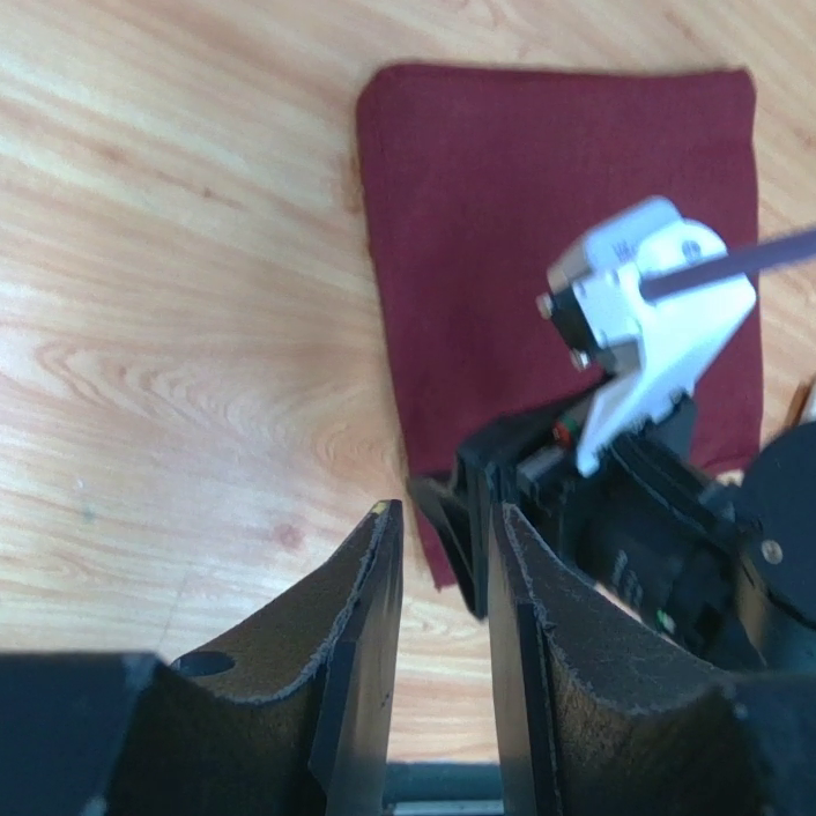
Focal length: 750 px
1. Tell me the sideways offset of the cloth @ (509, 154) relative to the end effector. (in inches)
1.1 in right.
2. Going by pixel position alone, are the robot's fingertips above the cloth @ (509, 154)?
No.
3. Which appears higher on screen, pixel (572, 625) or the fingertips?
The fingertips.
